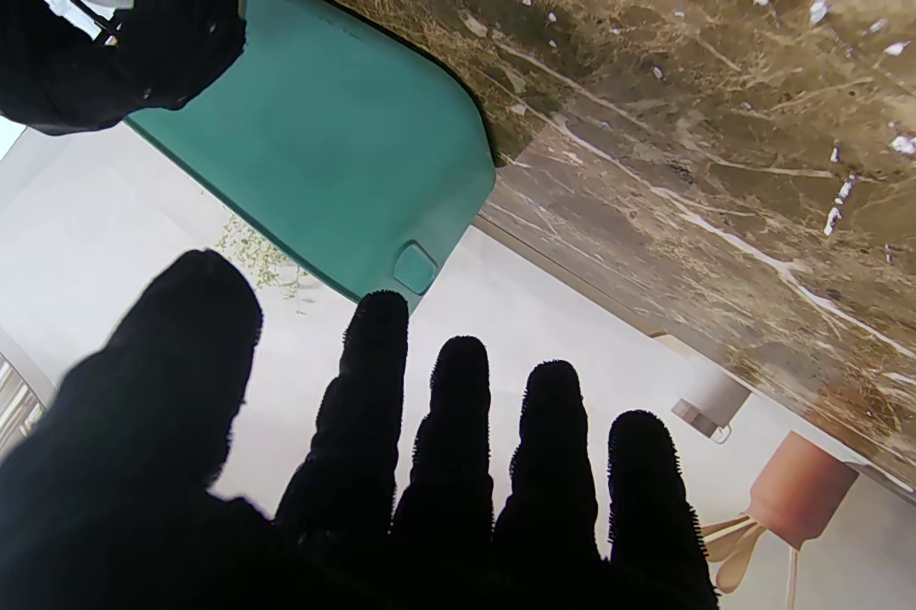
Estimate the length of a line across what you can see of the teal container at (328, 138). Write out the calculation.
Actual span ≈ 14.2 cm
Edge pixels: (257, 230), (406, 47)
Span in the image = √((406 − 257)² + (230 − 47)²) = 236 px
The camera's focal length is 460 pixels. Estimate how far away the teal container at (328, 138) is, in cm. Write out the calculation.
Depth = focal length × actual span ÷ span in the image = 460 × 14.2 ÷ 236 = 27.7 cm
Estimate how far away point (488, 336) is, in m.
0.613
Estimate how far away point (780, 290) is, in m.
0.257
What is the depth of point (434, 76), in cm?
27.6
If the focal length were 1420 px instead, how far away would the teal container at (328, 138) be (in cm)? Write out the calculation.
Depth = focal length × actual span ÷ span in the image = 1420 × 14.2 ÷ 236 = 85.4 cm
